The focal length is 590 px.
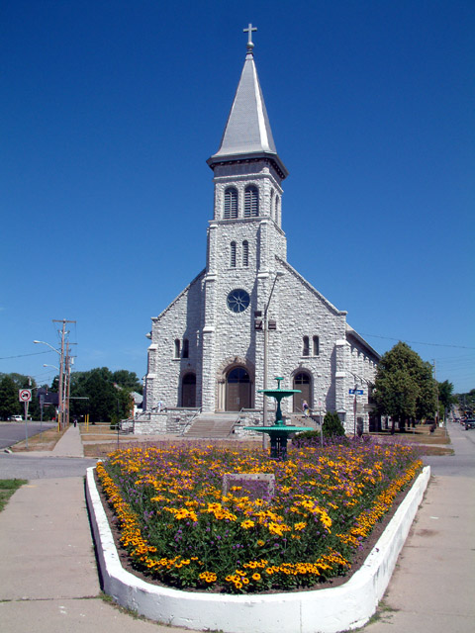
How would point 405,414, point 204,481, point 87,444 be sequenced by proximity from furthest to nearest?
point 405,414 > point 87,444 > point 204,481

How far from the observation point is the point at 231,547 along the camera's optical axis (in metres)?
6.39

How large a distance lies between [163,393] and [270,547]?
39.4m

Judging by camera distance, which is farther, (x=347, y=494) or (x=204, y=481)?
(x=204, y=481)

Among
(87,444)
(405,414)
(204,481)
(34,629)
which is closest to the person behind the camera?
(34,629)

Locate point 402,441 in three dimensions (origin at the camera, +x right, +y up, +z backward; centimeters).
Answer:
(563, -428, -2027)

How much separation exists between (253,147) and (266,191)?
350 centimetres

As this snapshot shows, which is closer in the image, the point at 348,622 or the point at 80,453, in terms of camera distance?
the point at 348,622

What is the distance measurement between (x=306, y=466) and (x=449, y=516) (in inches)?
125

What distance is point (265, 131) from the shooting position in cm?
4550

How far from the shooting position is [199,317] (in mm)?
45375

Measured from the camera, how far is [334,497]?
9.02 m

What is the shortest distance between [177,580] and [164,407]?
37701mm

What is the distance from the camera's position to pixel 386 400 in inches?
1972

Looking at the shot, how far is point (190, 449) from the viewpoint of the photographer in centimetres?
1641

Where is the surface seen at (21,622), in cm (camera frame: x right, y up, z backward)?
(-216, -306, -593)

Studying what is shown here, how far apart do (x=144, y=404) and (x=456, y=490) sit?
108ft

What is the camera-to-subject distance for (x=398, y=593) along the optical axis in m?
7.11

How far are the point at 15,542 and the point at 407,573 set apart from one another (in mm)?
5922

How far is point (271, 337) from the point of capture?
42562mm

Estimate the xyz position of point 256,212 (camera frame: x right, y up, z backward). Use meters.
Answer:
(1.44, 7.81, -44.34)

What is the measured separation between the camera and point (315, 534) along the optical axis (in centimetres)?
690

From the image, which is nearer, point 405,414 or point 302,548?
point 302,548
